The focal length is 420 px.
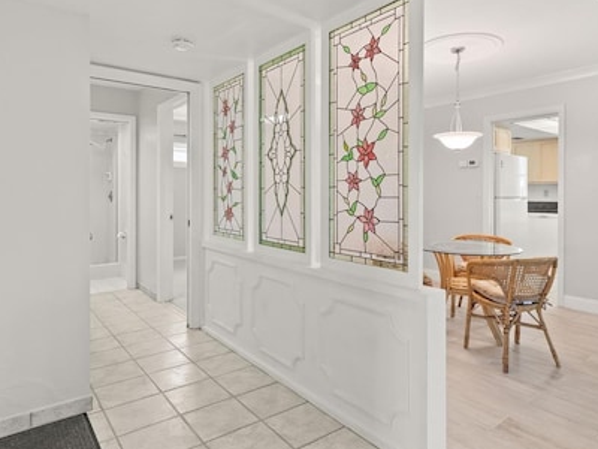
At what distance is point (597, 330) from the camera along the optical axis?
3792 mm

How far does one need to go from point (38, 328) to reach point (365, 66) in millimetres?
2354

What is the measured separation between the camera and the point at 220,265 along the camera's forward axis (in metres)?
3.79

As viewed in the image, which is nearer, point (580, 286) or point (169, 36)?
point (169, 36)

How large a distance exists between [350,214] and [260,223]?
3.47 feet

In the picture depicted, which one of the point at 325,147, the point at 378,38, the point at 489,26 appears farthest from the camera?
the point at 489,26

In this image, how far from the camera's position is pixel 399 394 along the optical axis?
210 cm

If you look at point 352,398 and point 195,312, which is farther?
point 195,312

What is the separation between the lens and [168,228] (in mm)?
5097

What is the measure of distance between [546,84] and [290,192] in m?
3.50

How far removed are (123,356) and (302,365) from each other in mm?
1588

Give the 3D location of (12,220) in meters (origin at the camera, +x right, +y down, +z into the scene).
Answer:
(-1.56, -0.03, 2.45)

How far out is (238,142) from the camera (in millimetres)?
3551

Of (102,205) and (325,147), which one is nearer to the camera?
(325,147)

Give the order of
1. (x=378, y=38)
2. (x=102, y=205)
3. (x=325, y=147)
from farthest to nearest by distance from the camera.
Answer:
(x=102, y=205)
(x=325, y=147)
(x=378, y=38)

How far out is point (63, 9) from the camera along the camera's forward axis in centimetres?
247

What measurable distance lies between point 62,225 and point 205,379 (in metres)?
1.40

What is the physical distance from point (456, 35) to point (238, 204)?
2.28 metres

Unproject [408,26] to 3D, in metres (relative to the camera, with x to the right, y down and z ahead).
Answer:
(0.54, -0.97, 1.96)

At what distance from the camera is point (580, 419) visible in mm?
2379

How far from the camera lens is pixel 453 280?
3.77 metres

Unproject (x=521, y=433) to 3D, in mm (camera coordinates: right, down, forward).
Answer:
(1198, 1111, 2279)

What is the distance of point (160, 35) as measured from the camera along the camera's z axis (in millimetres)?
2872
